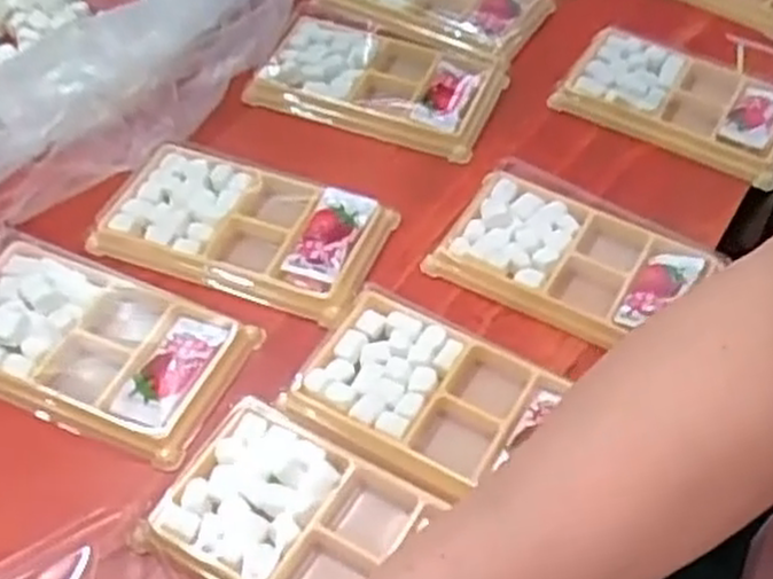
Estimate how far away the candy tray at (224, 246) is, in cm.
44.8
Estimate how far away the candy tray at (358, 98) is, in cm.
51.7
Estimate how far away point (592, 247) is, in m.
0.440
